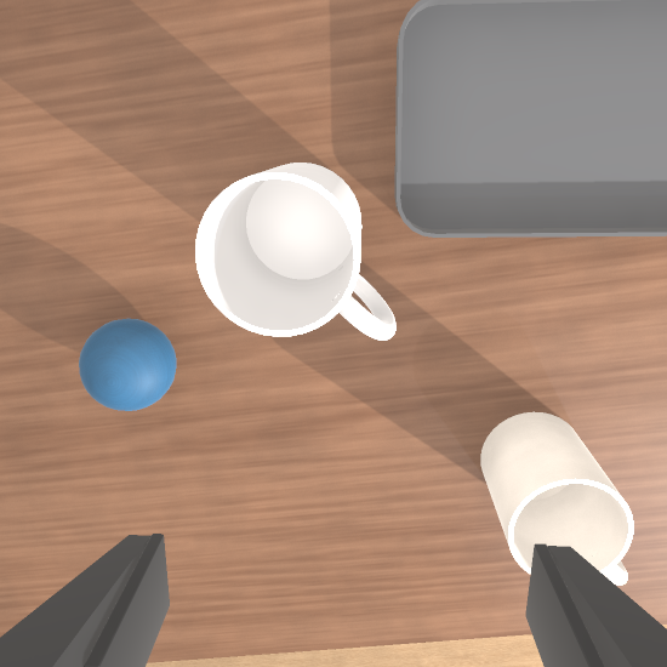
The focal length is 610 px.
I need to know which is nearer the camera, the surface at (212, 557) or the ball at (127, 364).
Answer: ball at (127, 364)
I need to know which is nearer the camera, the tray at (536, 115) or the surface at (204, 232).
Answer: surface at (204, 232)
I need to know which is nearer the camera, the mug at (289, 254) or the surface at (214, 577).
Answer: mug at (289, 254)
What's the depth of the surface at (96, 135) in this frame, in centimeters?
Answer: 36.3
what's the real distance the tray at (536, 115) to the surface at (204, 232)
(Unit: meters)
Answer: 0.204
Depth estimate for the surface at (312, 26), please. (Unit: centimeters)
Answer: 33.9
